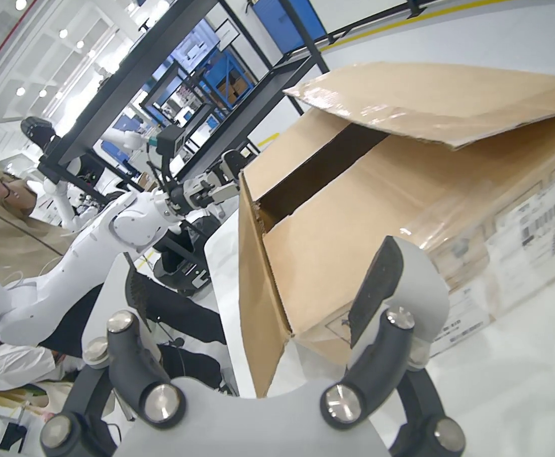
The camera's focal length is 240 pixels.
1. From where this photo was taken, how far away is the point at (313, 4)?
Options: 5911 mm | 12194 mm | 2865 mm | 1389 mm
2865 mm
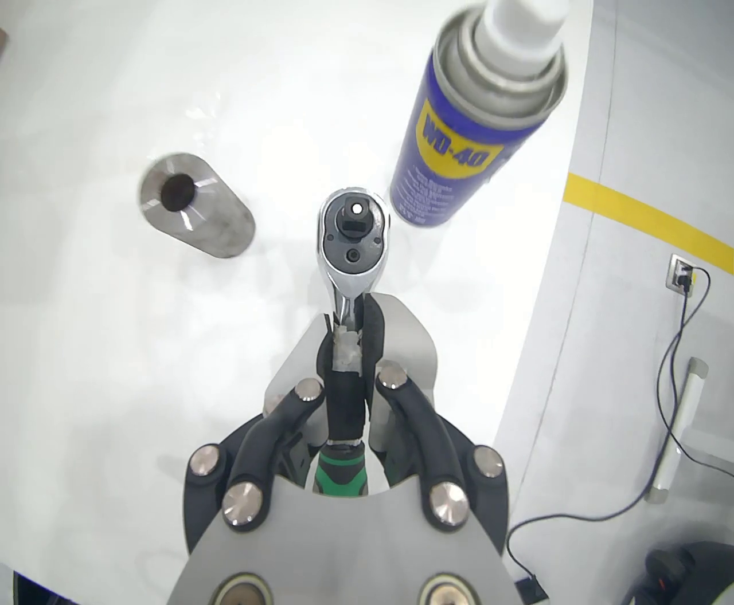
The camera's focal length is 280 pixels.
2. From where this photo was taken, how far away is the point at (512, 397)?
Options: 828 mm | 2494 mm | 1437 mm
828 mm
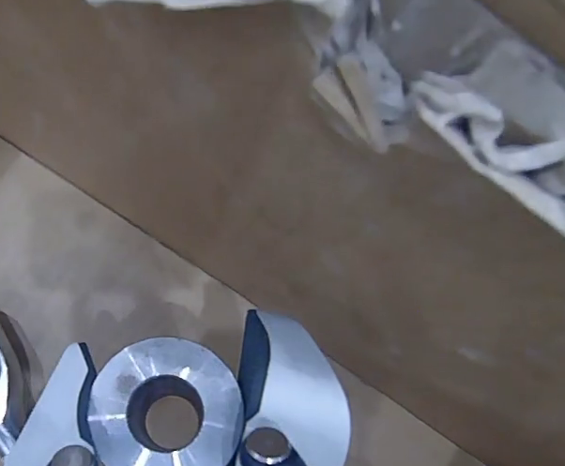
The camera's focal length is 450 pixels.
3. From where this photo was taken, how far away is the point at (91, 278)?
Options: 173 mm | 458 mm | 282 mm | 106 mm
173 mm
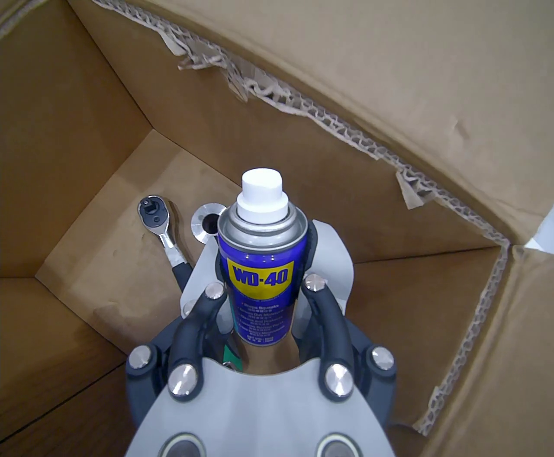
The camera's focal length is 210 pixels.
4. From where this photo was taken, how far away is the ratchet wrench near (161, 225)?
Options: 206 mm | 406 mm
206 mm
